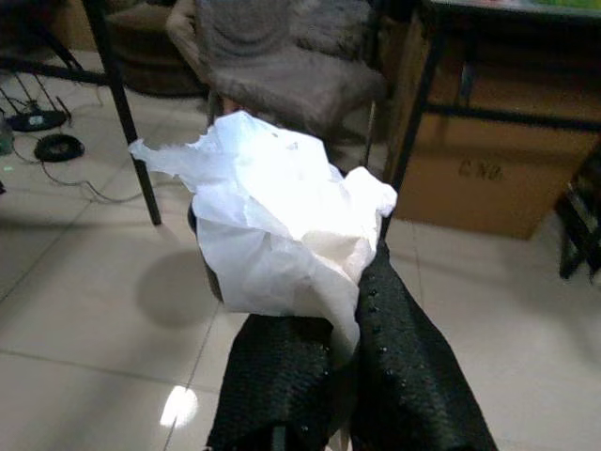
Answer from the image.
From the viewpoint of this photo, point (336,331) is 6.1 centimeters away.
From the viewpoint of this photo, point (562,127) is 88.4 centimeters away.
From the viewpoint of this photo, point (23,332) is 93.4 centimeters away.
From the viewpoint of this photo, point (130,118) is 99.1 centimeters away.
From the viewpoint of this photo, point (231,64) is 116.6 centimeters away.
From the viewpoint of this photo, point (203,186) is 7.1 centimeters away.
